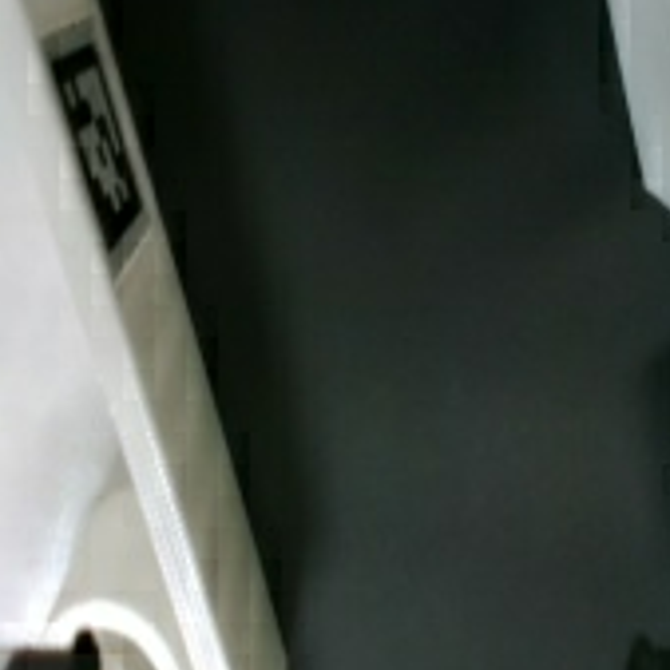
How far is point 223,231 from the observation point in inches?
5.33

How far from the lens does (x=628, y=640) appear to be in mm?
155

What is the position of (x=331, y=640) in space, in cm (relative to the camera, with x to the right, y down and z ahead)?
(-0.1, 4.3, 15.5)

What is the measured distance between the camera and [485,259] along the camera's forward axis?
0.449ft

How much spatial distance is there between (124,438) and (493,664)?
3.80 inches

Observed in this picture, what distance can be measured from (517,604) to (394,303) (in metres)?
0.05

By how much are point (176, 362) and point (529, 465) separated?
3.18 inches

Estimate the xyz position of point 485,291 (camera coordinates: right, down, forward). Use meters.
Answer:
(0.033, -0.005, 0.138)

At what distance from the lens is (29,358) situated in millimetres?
139

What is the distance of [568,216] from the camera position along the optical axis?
13.5 cm

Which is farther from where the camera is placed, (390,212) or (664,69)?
(390,212)

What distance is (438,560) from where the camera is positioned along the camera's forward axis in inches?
5.93

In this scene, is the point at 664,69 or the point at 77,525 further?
the point at 77,525

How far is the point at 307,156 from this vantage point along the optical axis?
132 millimetres

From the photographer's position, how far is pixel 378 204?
13.4cm

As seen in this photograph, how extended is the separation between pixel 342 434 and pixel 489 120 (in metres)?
0.05

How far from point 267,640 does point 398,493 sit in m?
0.04

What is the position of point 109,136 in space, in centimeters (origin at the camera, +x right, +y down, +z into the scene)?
(-4.3, -2.1, 11.8)

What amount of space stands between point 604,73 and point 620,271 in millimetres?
25

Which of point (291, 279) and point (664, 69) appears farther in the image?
point (291, 279)

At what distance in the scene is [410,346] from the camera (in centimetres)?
14.0
